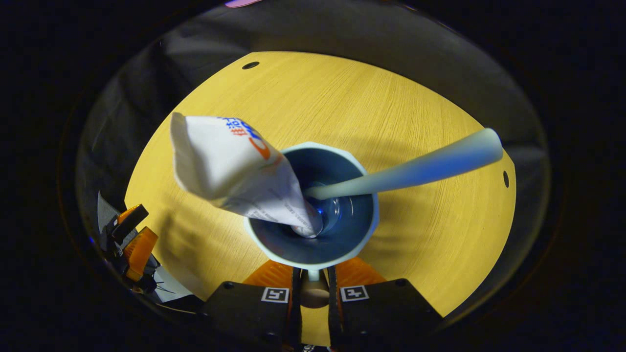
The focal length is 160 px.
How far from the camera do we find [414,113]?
0.753 feet

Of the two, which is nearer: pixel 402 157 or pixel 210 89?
pixel 402 157

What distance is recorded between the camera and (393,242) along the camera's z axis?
17.8 centimetres

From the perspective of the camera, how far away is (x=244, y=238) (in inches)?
7.52

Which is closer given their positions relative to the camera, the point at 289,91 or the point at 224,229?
the point at 224,229

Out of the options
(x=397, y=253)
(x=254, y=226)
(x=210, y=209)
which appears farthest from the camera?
(x=210, y=209)

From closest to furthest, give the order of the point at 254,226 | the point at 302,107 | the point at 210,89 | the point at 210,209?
the point at 254,226
the point at 210,209
the point at 302,107
the point at 210,89

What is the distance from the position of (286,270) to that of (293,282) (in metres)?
0.015

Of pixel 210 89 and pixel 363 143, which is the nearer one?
pixel 363 143

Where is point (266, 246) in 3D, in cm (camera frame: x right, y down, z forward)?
(-2.6, 4.1, 7.8)

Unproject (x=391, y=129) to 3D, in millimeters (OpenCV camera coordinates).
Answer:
(127, -93, 221)

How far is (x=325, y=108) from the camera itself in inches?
9.38

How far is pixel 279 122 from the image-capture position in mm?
235

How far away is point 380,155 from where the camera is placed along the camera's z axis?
210mm

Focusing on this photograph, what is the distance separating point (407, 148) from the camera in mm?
211

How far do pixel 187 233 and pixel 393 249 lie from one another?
33.1 centimetres

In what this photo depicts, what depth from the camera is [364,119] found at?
0.751 feet

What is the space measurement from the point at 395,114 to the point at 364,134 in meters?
0.089

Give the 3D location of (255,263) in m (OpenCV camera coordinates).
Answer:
(-0.081, 0.132, 0.181)

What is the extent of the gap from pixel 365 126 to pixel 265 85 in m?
0.240

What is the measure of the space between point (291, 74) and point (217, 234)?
0.391 m

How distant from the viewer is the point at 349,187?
0.084 m

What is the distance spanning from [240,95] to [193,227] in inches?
12.21
